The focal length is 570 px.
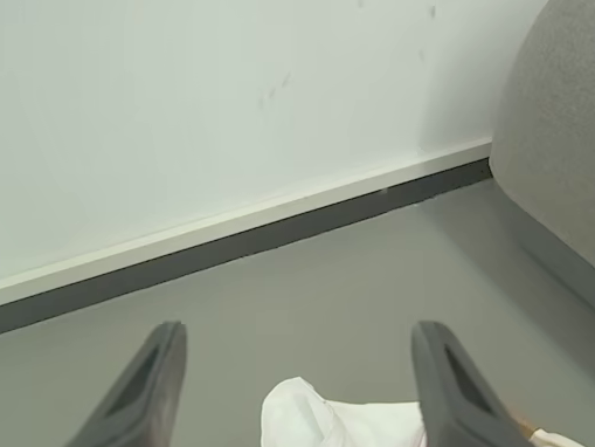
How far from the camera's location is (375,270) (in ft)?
2.335

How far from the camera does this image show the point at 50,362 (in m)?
0.607

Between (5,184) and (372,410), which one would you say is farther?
(5,184)

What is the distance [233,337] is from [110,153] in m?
0.235

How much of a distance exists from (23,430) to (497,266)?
1.876 ft

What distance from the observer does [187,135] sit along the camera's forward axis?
2.076 feet

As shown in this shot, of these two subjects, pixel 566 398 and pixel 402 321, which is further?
pixel 402 321

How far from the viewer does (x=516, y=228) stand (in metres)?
0.651

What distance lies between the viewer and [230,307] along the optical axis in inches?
26.28

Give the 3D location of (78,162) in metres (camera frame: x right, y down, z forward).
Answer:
(-0.223, -0.062, 0.598)

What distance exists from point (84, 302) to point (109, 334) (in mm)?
59

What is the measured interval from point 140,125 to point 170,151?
0.043 m

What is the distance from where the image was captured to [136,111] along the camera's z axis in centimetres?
59.7

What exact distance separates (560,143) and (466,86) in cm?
21.8

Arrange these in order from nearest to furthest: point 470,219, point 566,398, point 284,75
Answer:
point 566,398 → point 284,75 → point 470,219

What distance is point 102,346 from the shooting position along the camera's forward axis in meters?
0.622

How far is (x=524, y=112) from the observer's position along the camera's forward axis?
596 mm

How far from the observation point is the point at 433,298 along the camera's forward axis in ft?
2.201

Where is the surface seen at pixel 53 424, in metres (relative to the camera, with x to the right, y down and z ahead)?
(-0.245, 0.200, 0.543)

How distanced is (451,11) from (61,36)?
42.2 centimetres

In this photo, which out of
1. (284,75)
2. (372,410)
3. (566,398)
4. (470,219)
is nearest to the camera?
(372,410)

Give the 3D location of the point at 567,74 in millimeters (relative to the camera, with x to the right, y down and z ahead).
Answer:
(251, -136, 548)

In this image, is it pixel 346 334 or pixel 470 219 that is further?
pixel 470 219
